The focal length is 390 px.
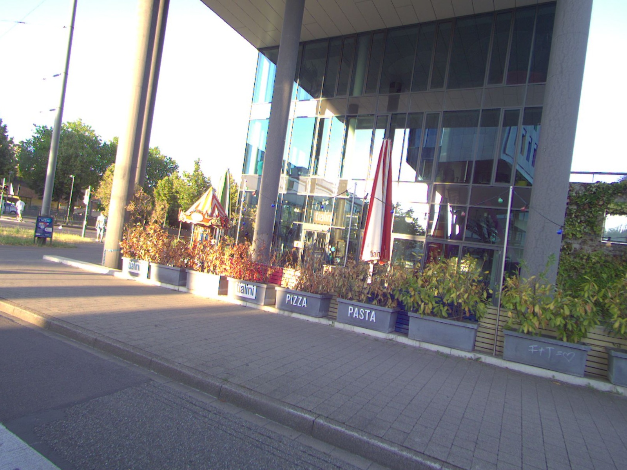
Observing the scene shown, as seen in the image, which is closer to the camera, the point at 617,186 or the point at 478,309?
the point at 478,309

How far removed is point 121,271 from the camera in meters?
10.4

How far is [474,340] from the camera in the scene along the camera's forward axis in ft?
19.2

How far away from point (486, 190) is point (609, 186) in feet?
21.9

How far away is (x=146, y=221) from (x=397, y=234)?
919 centimetres

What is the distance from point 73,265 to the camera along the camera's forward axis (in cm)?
1088

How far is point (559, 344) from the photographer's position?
17.5 feet

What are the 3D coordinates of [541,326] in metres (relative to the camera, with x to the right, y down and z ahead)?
(3.32, 1.29, 5.72)

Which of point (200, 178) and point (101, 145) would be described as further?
point (101, 145)

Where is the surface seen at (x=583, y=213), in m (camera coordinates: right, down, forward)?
(11.52, -0.88, 16.94)

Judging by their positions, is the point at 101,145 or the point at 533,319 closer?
the point at 533,319

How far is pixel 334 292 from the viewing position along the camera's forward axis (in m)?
7.02

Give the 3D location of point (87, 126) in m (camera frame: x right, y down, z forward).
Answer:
(-40.17, -18.58, 68.00)

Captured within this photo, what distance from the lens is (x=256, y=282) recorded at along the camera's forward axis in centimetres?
828

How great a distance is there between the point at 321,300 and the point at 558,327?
3.65m

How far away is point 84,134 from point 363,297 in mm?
78399

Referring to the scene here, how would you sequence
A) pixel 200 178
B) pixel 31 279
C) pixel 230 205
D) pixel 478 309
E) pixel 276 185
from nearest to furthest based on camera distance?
pixel 478 309
pixel 31 279
pixel 276 185
pixel 230 205
pixel 200 178

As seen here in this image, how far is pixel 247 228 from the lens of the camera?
13066mm

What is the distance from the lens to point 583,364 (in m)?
5.19

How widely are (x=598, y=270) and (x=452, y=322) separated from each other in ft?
46.5

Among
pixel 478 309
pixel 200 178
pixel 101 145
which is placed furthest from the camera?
pixel 101 145

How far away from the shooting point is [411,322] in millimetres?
6807

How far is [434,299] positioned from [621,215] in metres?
15.3
